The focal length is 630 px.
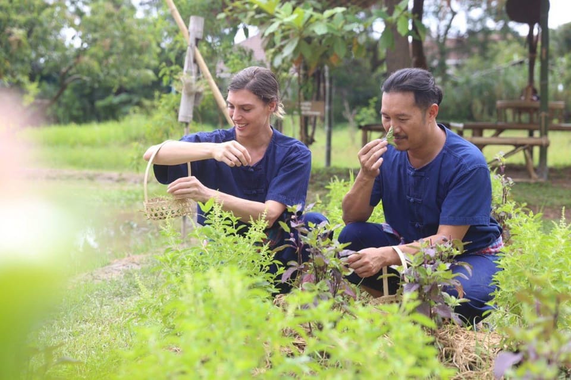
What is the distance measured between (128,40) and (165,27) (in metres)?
5.22

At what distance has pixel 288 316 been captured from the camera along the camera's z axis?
152 cm

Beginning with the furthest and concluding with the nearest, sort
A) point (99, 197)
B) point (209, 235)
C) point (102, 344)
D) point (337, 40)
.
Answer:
1. point (99, 197)
2. point (337, 40)
3. point (102, 344)
4. point (209, 235)

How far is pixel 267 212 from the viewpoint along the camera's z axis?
3.07 m

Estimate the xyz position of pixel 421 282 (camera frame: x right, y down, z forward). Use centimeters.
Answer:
(47, 32, 217)

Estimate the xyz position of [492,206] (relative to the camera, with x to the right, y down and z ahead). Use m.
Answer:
(1.22, 0.10, 3.75)

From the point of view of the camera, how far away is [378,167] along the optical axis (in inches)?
119

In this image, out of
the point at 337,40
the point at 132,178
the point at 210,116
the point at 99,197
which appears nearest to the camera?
the point at 337,40

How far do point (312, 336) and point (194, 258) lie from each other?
19.8 inches

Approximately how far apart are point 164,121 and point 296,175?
432cm

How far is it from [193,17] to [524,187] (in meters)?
4.56

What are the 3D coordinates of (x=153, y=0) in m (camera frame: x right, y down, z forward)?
(-3.26, -4.65, 15.59)

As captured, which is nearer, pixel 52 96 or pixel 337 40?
pixel 337 40

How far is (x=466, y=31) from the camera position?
21.2 meters

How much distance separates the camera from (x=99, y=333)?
318 cm

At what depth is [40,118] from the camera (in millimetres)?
18094

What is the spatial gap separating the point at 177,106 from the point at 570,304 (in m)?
5.72

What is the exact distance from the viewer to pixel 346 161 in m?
10.6

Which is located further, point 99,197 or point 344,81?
point 344,81

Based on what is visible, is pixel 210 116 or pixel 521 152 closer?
pixel 521 152

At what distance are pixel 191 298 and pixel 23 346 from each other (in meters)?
0.43

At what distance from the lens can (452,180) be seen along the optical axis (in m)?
2.85

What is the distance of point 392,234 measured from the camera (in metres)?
3.24
